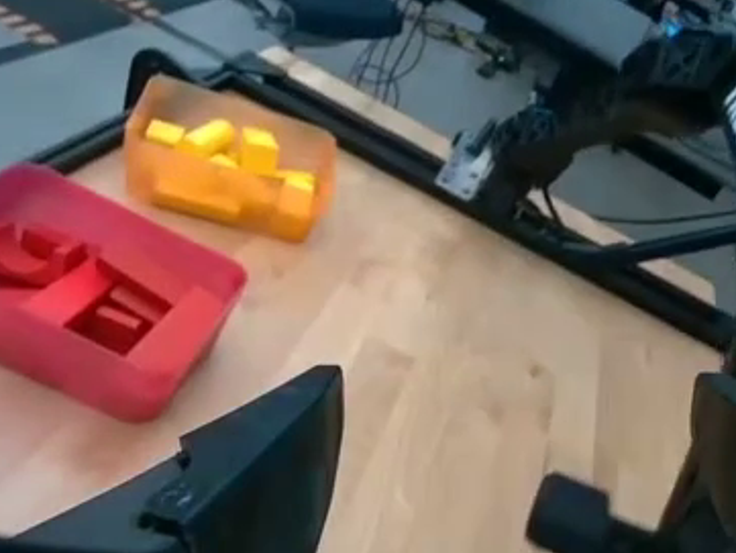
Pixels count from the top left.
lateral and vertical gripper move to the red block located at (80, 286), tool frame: 10.7 in left, 3.8 in down.
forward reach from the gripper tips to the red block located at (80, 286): 12.9 in.
